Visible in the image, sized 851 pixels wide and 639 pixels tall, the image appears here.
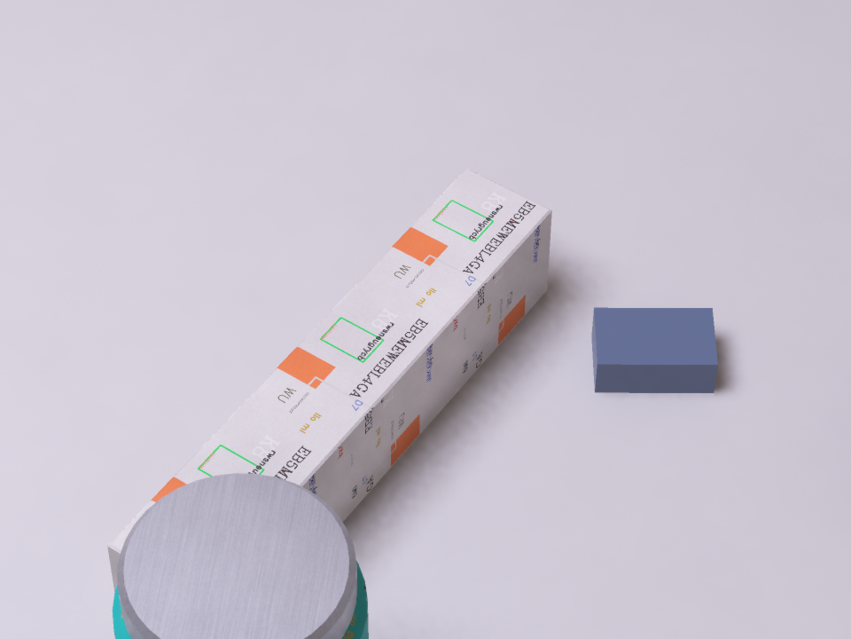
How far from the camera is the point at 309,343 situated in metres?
0.846

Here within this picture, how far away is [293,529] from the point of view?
714mm

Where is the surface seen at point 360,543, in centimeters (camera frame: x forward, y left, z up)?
(84.7, 2.2, -7.6)

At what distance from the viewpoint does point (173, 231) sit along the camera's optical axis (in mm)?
940

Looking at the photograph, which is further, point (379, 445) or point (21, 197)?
point (21, 197)

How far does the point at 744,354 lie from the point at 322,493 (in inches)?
6.84

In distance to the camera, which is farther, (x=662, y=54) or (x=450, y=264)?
(x=662, y=54)

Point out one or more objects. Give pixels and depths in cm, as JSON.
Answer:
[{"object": "block", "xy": [654, 351], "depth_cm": 88.2}]

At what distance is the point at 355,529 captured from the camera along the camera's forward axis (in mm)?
850

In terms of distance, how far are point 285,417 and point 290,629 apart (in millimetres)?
144

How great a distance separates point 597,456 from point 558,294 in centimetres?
7.6

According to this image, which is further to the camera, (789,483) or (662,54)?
(662,54)

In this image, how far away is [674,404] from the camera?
34.91 inches

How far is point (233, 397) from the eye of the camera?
888 millimetres

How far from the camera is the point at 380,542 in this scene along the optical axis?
0.847 metres

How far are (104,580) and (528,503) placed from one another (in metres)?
0.146

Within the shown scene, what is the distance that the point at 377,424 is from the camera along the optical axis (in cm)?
83.8

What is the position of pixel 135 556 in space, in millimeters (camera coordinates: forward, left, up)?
(707, 82, -67)
